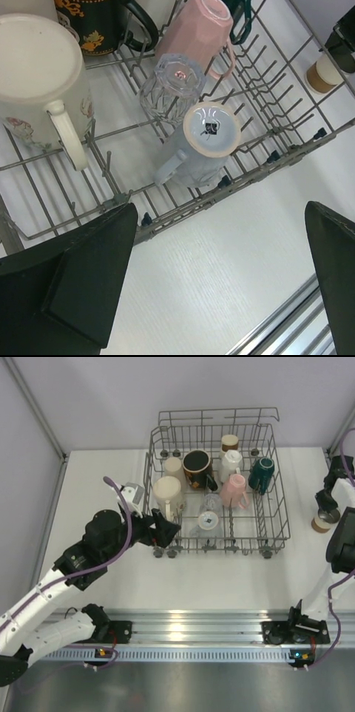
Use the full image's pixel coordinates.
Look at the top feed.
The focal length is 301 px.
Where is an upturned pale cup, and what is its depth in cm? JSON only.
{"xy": [203, 140], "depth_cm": 32.7}
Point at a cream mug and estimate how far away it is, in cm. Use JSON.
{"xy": [30, 72], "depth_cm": 27.7}
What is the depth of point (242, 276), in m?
0.435
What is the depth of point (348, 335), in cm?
9.9
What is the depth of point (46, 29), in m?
0.293
